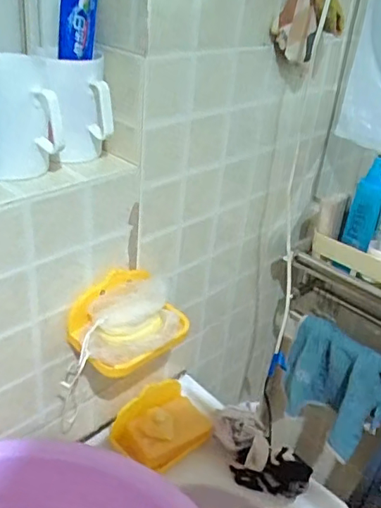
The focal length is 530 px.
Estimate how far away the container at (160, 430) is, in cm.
76.9
